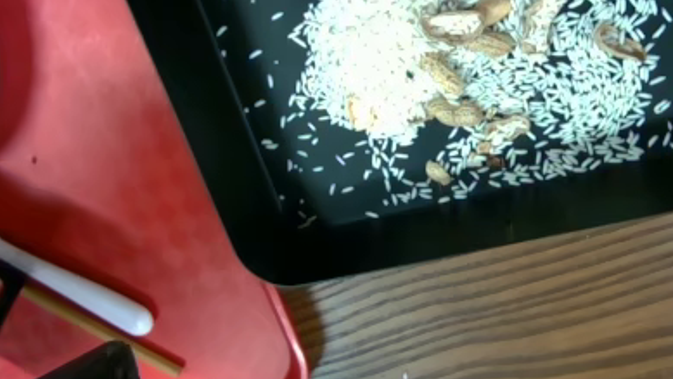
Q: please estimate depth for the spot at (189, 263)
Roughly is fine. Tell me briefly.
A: The distance between the lens and the spot at (189, 263) is 33 centimetres.
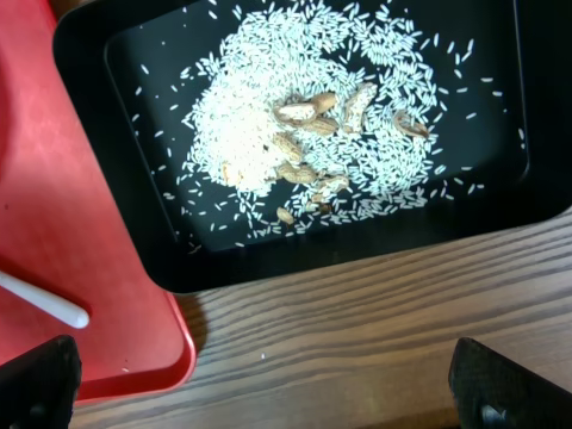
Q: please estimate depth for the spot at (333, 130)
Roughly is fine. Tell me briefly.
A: The distance between the lens and the spot at (333, 130) is 25 centimetres.
